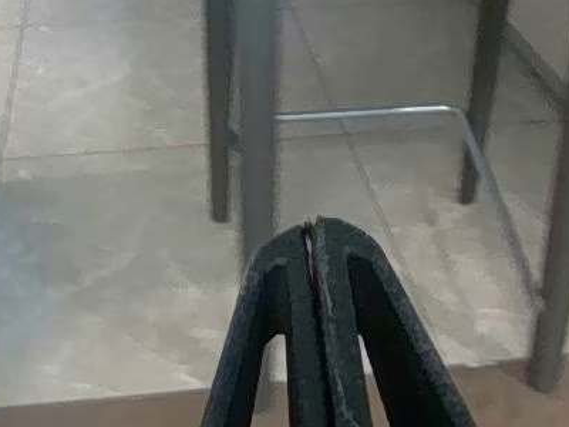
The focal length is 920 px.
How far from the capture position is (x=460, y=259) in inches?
54.98

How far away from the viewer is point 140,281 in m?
1.34

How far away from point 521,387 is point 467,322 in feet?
0.45

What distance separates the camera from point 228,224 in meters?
1.46

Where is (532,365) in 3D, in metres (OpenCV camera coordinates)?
(0.307, 0.190, 1.150)

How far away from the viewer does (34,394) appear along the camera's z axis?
1.14 meters

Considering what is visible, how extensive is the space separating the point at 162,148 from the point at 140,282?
391mm

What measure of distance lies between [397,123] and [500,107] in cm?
21.8

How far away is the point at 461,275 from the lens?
1.36 meters

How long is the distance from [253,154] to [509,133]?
0.90m

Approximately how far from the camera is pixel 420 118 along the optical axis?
1761 mm

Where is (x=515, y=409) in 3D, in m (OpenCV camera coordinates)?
(0.284, 0.243, 1.136)

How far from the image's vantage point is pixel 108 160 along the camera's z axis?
163.2 cm

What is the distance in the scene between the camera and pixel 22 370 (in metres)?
1.18

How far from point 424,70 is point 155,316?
91.8 centimetres

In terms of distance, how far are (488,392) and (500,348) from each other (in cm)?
8.8

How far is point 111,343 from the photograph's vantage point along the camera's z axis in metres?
1.22

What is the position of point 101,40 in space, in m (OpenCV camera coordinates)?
(-0.412, -0.382, 2.060)
